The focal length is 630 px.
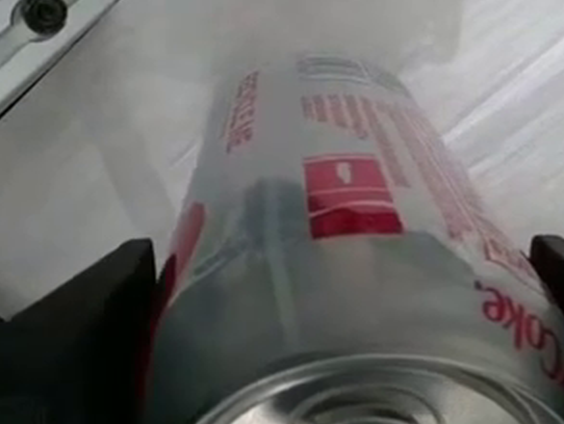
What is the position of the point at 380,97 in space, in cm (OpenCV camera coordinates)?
(2.2, -2.6, 14.1)

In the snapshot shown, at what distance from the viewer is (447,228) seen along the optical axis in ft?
0.281

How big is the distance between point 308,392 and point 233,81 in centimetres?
12.1

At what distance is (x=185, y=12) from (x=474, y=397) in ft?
0.432

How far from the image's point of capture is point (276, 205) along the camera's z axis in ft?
0.303

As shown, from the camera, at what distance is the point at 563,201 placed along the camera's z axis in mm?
195

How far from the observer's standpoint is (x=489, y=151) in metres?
0.187

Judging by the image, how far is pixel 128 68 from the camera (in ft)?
0.572

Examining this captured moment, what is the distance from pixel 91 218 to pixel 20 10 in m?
0.068

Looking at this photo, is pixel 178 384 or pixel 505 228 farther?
pixel 505 228

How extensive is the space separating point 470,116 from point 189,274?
0.398ft

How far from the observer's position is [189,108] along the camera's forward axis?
18.0 cm

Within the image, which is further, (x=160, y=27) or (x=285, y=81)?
(x=160, y=27)

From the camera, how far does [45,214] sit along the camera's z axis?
7.67 inches

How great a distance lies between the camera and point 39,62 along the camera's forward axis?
156 millimetres

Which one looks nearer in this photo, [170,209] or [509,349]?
[509,349]

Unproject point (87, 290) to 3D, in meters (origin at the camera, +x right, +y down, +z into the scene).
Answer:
(-0.027, 0.011, 0.086)

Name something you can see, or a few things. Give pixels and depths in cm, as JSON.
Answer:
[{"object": "diet cola can", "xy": [368, 272], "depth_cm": 7.7}]
